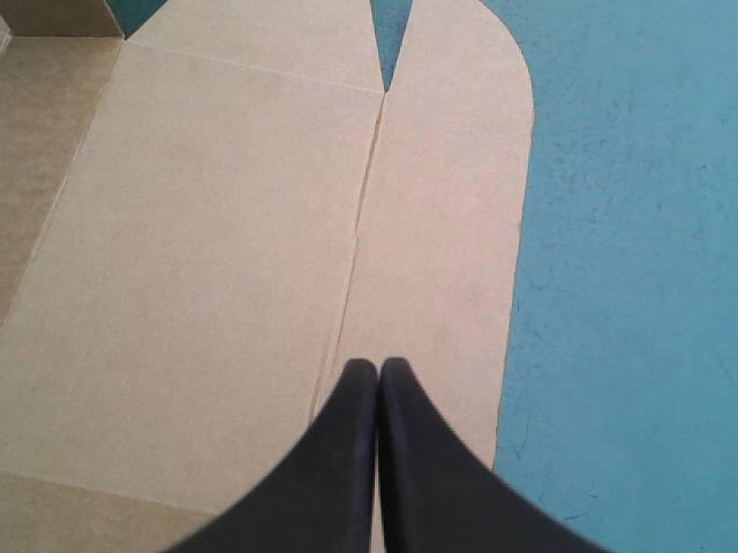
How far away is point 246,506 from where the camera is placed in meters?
0.07

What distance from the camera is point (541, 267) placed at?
349 mm

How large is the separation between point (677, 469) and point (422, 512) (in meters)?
0.30

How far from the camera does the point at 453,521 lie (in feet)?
0.21

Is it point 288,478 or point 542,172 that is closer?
point 288,478

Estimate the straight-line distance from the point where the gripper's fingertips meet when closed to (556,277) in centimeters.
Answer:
25.2

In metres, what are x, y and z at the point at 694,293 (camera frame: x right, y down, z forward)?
(0.195, 0.026, 0.343)

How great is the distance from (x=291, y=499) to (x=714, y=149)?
1.314 ft

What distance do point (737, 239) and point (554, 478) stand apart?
0.620 ft

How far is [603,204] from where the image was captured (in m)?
0.36

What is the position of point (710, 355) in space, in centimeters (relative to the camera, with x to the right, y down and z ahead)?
(19.6, 6.1, 32.9)

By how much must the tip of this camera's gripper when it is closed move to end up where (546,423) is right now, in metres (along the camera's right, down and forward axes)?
(0.097, 0.064, 0.194)

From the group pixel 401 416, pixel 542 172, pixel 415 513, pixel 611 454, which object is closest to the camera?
pixel 415 513

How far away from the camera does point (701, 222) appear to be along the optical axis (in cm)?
35.9

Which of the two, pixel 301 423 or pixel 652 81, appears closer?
pixel 301 423

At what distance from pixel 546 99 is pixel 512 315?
6.17 inches

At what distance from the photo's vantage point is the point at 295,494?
0.235 feet

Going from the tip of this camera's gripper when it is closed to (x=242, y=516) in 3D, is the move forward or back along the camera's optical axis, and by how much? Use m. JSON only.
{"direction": "back", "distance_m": 0.055}

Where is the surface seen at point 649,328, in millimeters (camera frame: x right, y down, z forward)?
(164, 46, 335)

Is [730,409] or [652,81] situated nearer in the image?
[730,409]

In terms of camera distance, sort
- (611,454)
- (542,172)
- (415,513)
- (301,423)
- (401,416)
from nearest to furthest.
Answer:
1. (415,513)
2. (401,416)
3. (301,423)
4. (611,454)
5. (542,172)

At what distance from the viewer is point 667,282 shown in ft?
1.13

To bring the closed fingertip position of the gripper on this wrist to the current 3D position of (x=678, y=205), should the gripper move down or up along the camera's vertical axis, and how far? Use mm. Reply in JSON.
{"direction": "up", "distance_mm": 60}

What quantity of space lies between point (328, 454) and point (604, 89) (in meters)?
0.38

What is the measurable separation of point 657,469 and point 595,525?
4.6 centimetres

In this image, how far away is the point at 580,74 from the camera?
1.314 ft

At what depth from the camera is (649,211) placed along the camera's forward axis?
362mm
